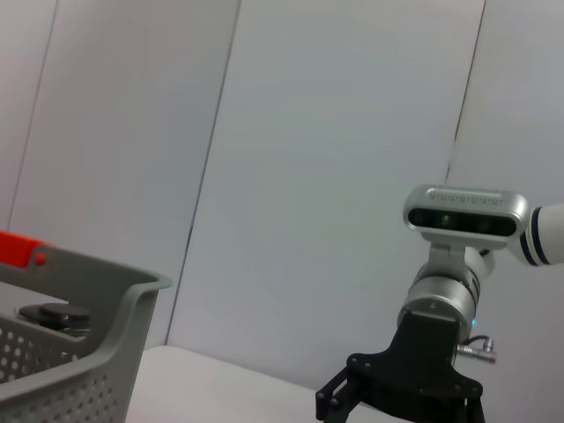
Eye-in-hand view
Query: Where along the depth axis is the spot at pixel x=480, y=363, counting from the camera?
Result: Roughly 796 millimetres from the viewpoint.
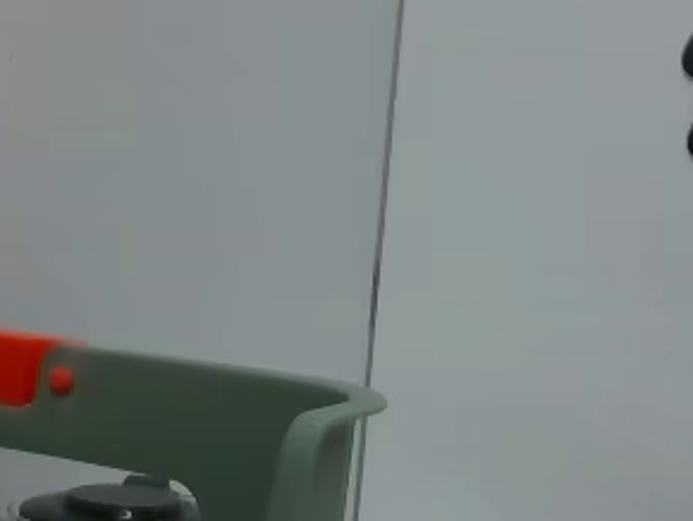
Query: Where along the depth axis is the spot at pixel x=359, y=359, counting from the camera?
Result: Roughly 929 millimetres from the viewpoint.
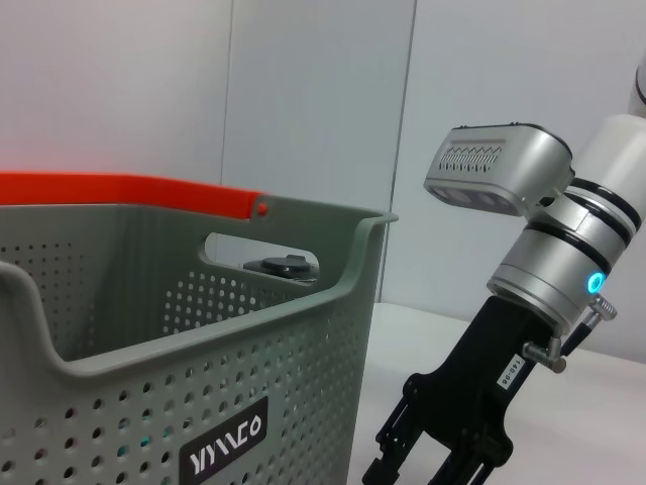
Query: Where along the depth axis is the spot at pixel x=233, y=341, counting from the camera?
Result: Roughly 257 millimetres from the viewpoint.
